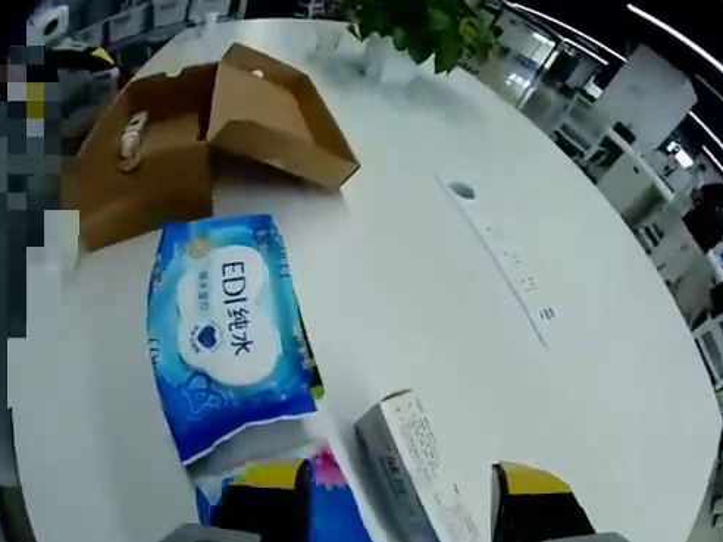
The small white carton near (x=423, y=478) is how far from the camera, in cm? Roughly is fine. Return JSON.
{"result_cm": 14}
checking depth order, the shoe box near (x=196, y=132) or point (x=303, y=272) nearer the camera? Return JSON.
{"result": "point (x=303, y=272)"}
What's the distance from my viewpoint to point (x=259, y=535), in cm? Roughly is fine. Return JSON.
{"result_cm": 5}
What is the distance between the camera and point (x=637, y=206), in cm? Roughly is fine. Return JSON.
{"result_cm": 197}
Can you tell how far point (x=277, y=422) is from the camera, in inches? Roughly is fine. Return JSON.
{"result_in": 8}
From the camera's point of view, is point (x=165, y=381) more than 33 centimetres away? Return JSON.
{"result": false}
